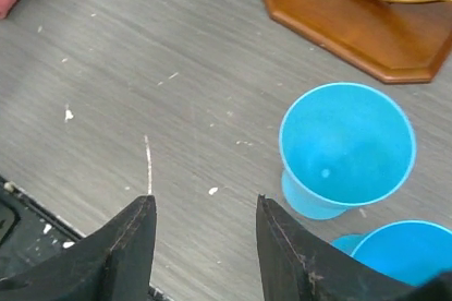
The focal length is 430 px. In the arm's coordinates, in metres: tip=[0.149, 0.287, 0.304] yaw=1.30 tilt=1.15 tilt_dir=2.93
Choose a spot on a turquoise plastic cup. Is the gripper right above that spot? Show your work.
Turquoise plastic cup: at (345, 134)
Where the gripper would land: (251, 249)
Offset right in the image ≈ 0.084 m
Offset up in the image ≈ 0.083 m
Image right, in the arm's axes = (cos(yaw), sin(yaw)) = (cos(1.30), sin(1.30)) = (0.267, 0.964)
Image up, in the arm's axes = (-sin(yaw), cos(yaw)) = (-0.964, 0.267)
Move = offset right × image right + offset up × image up = 0.084 × (0.267, 0.964) + 0.083 × (-0.964, 0.267) = (-0.058, 0.103) m
Target = tip + move = (0.149, 0.287) + (-0.058, 0.103) = (0.091, 0.390) m
Distance to move = √((-0.058)² + 0.103²) = 0.118 m
Lined up (within 0.02 m)? 0.118 ≥ 0.02, so no
